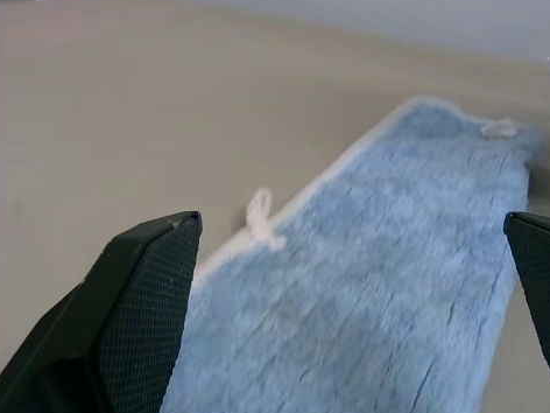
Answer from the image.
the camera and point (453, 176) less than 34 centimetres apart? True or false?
True
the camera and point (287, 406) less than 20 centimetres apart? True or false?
True
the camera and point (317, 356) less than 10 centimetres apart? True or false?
False
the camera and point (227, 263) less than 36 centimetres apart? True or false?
True
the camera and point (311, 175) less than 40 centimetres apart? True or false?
True
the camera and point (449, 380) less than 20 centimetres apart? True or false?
True
